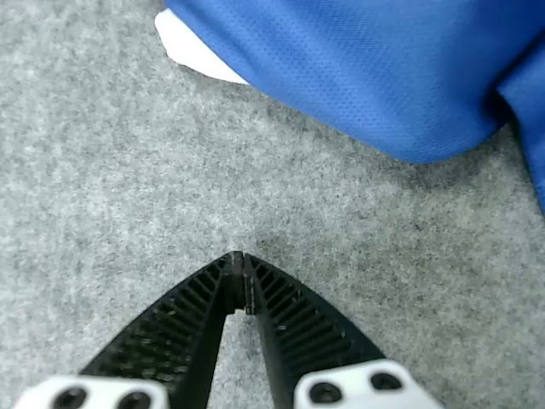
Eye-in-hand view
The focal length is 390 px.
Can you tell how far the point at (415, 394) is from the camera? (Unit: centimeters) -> 7.1 centimeters
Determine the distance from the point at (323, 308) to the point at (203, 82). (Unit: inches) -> 3.5 inches
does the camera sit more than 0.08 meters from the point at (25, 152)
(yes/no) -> Yes
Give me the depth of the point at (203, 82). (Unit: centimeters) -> 14.0 centimeters
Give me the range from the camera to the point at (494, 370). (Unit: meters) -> 0.123 meters
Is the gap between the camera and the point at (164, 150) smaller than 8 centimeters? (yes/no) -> No
